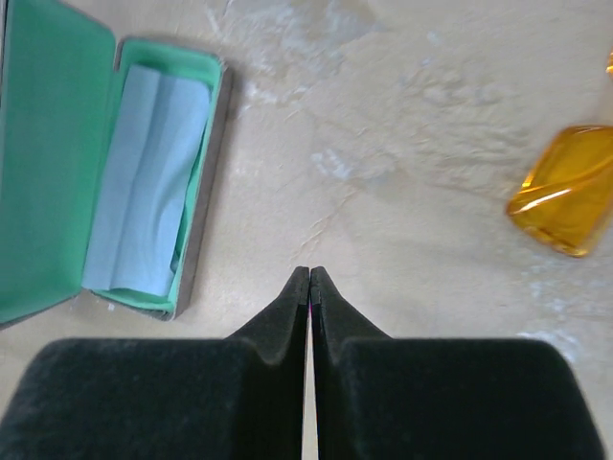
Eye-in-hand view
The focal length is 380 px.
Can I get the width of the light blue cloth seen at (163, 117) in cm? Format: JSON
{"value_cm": 5}
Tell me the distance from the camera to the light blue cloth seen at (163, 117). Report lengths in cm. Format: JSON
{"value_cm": 22}
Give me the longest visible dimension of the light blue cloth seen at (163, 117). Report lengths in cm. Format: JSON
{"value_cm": 13}
